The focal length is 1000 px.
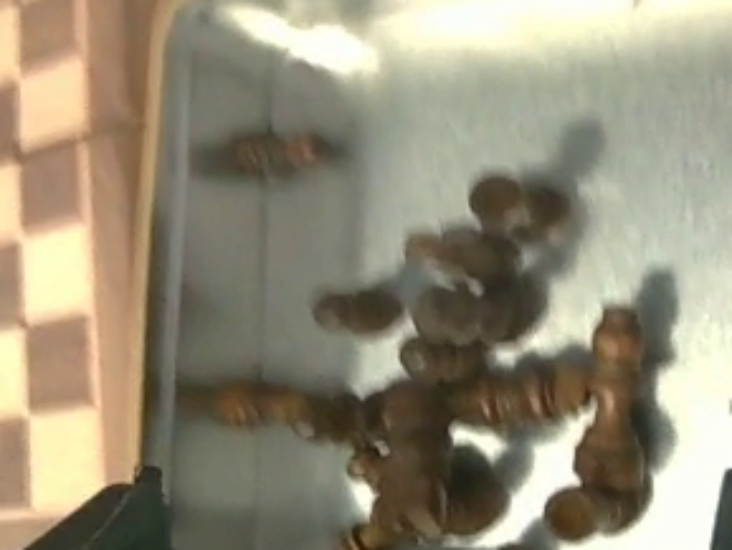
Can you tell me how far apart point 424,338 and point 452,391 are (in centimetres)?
1.6

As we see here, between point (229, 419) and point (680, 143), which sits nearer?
point (680, 143)

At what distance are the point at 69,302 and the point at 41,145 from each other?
0.057 meters

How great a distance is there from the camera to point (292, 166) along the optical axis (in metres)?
0.309

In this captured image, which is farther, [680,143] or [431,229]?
[431,229]

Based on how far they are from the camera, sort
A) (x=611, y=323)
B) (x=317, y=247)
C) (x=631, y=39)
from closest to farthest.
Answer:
(x=611, y=323) < (x=631, y=39) < (x=317, y=247)

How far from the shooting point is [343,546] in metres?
0.284

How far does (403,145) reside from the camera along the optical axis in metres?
0.294

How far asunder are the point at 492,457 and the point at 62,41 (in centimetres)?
20.4

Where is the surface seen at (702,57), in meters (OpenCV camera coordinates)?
(0.087, -0.056, 0.248)

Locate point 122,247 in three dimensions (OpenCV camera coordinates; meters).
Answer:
(-0.077, -0.009, 0.321)

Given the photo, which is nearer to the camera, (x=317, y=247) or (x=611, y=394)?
(x=611, y=394)

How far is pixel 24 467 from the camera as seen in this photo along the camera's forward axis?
338 millimetres

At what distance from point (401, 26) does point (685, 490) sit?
154 mm

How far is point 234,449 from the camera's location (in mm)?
303

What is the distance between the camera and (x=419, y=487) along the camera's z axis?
240 millimetres

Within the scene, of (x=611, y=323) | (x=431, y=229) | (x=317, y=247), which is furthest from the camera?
(x=317, y=247)

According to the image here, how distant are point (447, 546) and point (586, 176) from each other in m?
0.109

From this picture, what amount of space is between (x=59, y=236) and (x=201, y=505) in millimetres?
106

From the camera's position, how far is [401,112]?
29.5cm

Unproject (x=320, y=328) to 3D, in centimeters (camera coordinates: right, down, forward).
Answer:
(-1.2, 1.4, 27.8)

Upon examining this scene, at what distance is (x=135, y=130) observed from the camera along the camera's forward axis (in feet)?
1.071

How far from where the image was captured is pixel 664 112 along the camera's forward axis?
0.252 m
